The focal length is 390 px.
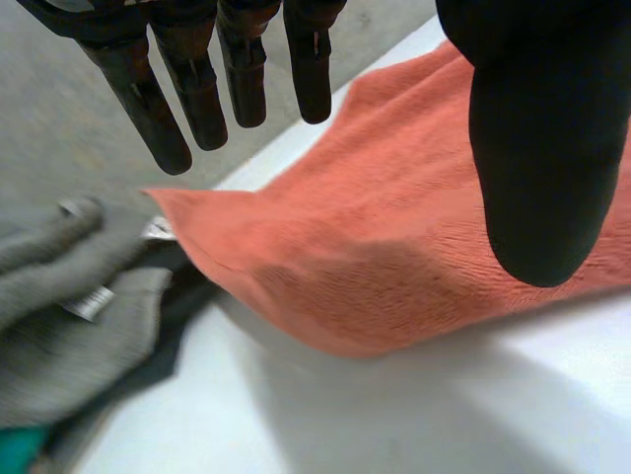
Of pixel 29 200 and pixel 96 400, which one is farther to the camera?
pixel 29 200

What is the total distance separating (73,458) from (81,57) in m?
0.52

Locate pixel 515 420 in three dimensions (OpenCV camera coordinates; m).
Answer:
(0.064, 0.058, 0.123)

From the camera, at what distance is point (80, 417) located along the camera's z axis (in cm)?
26.2

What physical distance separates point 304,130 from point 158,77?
23.3cm

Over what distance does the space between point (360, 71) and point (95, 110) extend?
1.484ft

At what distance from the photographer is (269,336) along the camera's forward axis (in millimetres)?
231

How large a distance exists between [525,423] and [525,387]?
0.040 feet

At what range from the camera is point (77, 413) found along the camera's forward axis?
262 millimetres

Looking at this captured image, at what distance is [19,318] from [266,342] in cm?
17.2

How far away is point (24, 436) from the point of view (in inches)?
9.17

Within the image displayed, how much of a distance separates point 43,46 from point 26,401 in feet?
1.61

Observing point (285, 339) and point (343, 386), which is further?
point (285, 339)

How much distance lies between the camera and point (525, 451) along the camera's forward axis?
0.12 metres

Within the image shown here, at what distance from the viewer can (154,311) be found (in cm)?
25.6

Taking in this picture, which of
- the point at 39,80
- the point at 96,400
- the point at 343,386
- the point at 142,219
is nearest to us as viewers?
the point at 343,386

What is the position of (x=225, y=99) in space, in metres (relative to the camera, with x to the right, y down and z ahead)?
(-0.148, -0.229, 0.627)

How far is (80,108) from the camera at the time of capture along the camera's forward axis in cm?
54.7

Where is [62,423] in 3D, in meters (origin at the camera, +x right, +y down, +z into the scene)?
(-0.173, 0.125, 0.261)

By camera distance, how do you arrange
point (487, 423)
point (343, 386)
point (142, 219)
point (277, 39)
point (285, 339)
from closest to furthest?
point (487, 423)
point (343, 386)
point (285, 339)
point (142, 219)
point (277, 39)

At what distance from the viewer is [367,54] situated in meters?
0.72

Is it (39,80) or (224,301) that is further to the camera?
(39,80)

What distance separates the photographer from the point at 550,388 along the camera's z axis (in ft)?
0.41
